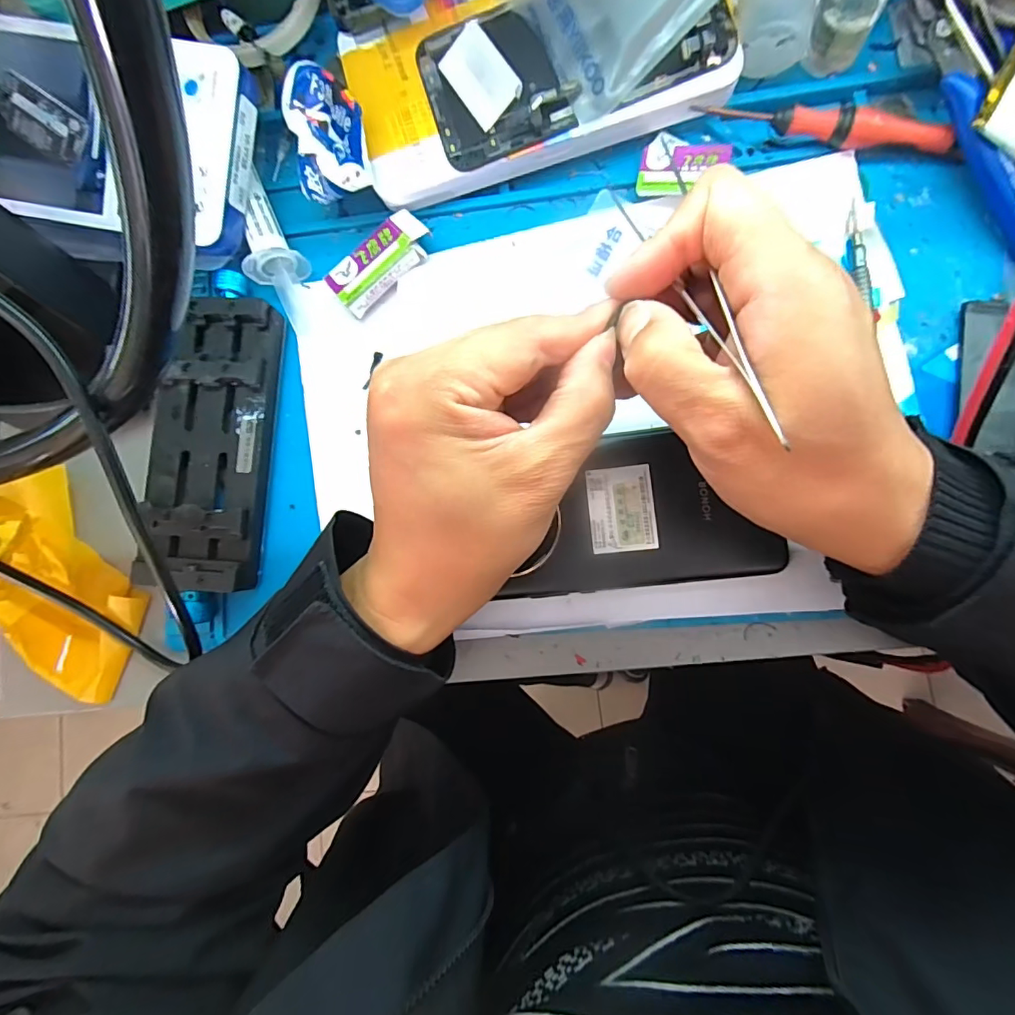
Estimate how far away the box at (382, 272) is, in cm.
26.6
